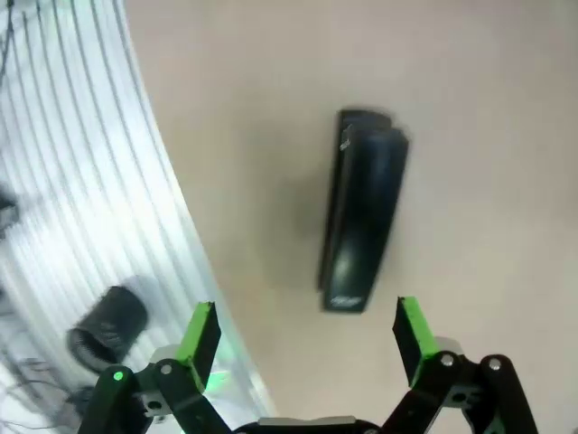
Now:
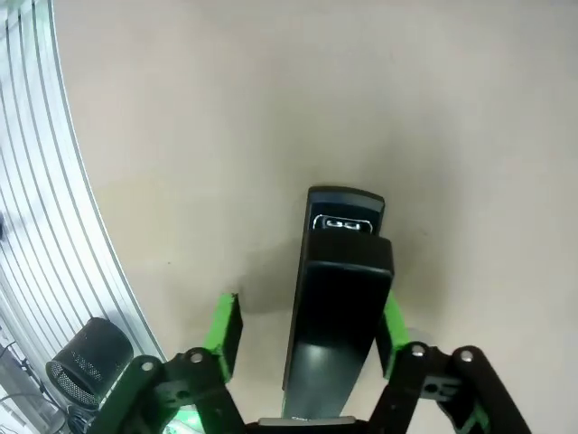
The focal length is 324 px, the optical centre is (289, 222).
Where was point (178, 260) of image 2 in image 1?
[232, 184]
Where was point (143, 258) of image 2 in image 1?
[200, 185]
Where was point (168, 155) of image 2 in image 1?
[228, 98]
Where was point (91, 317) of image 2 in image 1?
[108, 287]
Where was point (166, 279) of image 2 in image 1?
[220, 202]
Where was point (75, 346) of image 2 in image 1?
[95, 314]
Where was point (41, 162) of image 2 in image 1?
[62, 137]
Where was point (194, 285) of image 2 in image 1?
[245, 204]
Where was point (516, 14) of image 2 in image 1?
out of view
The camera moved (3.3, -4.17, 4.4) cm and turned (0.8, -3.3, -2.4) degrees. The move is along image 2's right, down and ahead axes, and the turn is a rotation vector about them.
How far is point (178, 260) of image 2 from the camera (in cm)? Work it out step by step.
In image 1: (232, 184)
Lens distortion: small
With the camera's turn undone = (232, 184) rotated by (-0.8, 3.3, 2.4) degrees = (253, 187)
Shift in x = 253 - 178 = 75 px
Pixels from centre = 253 - 289 = -36 px
Depth = (focal length · move right - pixels from centre · move ahead) / shift = (324 · 3.3 - (-36) · 4.4) / 75 = (1069.2 - (-158.4)) / 75 = 1227.6 / 75 = 16.4 cm
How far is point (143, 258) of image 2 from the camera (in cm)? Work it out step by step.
In image 1: (200, 185)
Lens distortion: too large to triangulate
Depth ≈ 15.9 cm
